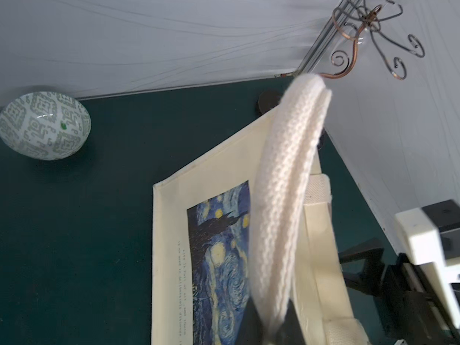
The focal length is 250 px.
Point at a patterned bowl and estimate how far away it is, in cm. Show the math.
Location: (43, 122)
Opposite edges: (33, 157), (54, 92)
Apparent size = sqrt((54 - 33)**2 + (157 - 92)**2) = 68 px
Physical size ~ 11.4 cm
Depth = focal length * physical size / apparent size = 250 * 11.4 / 68 = 41.9 cm
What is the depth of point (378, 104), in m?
0.687
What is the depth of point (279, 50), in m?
0.722
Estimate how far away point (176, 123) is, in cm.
56.9
